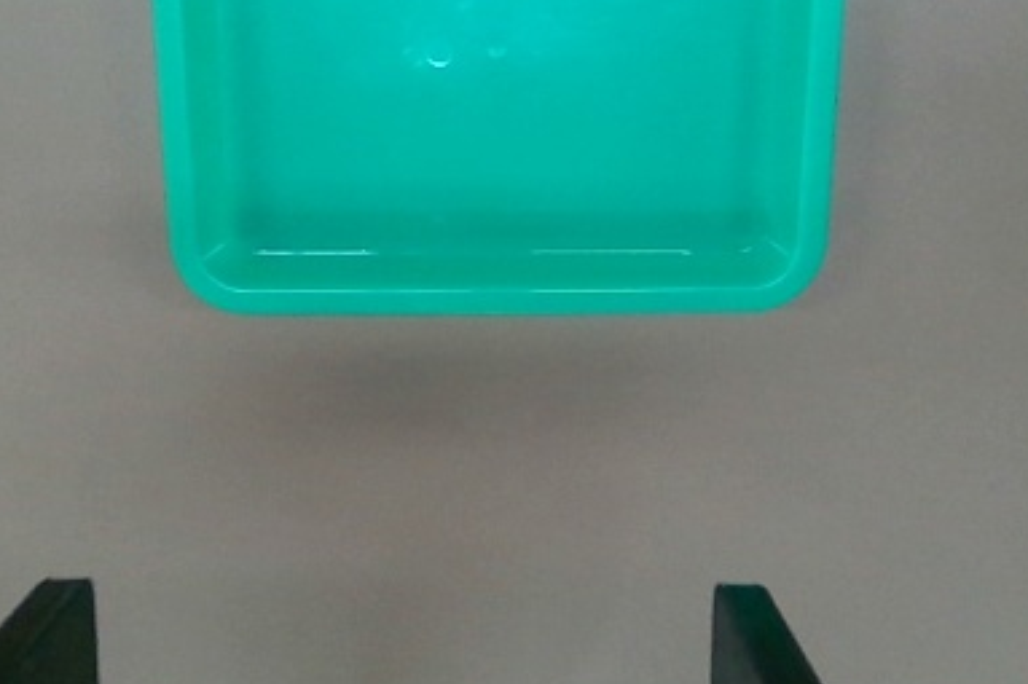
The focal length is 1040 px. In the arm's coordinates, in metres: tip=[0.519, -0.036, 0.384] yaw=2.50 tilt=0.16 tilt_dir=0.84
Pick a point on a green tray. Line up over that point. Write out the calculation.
Green tray: pixel (497, 25)
Where the gripper would land: (462, 150)
Gap right in the image ≈ 0.019 m
Gap up in the image ≈ 0.064 m
Image right, in the arm's axes = (cos(yaw), sin(yaw)) = (cos(2.50), sin(2.50)) = (-0.801, 0.598)
Image up, in the arm's axes = (-sin(yaw), cos(yaw)) = (-0.598, -0.801)
Move = gap right · image right + gap up · image up = 0.019 · (-0.801, 0.598) + 0.064 · (-0.598, -0.801) = (-0.053, -0.040) m
Target = tip + move = (0.519, -0.036) + (-0.053, -0.040) = (0.466, -0.076) m
Length of the move = √((-0.053)² + (-0.040)²) = 0.066 m
Lined up before the move (within 0.02 m)? 0.066 ≥ 0.02, so no
